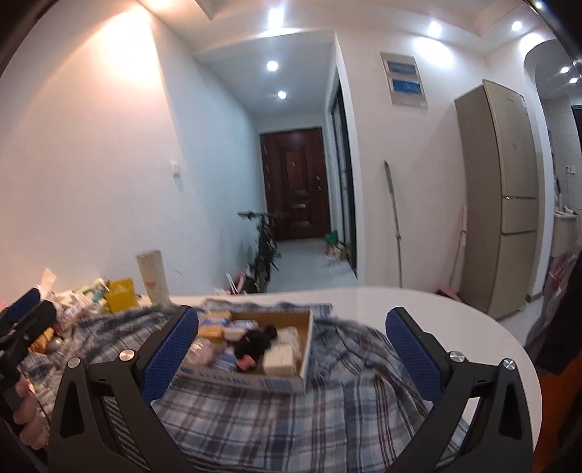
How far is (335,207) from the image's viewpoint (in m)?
3.627

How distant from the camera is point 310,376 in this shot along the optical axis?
11.49 inches

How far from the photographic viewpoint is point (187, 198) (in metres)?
1.526

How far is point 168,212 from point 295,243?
307.9 centimetres

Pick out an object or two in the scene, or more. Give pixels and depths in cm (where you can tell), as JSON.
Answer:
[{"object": "shallow cardboard box", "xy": [305, 349]}, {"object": "blue plaid cloth", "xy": [345, 400], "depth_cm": 24.3}, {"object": "black hair scrunchie", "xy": [254, 342], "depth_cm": 31.6}]

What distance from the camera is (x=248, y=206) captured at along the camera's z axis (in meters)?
3.191

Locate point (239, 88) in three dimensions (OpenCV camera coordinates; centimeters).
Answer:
(-66.9, -204.9, 239.6)

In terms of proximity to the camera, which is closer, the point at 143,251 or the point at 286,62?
the point at 143,251

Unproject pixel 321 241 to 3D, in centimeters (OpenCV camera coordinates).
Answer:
(59.2, -2.8, 420.5)

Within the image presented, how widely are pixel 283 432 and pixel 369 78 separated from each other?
193.0 centimetres

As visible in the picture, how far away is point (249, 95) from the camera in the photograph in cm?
269.6

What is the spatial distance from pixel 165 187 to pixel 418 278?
1.969 metres

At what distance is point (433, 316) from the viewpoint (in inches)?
16.16

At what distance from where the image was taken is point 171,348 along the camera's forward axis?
77mm

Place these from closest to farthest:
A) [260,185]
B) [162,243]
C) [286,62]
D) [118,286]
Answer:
[118,286] → [162,243] → [286,62] → [260,185]

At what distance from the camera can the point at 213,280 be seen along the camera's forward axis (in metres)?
1.869

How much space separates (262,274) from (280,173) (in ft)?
8.602

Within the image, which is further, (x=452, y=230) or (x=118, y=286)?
(x=452, y=230)
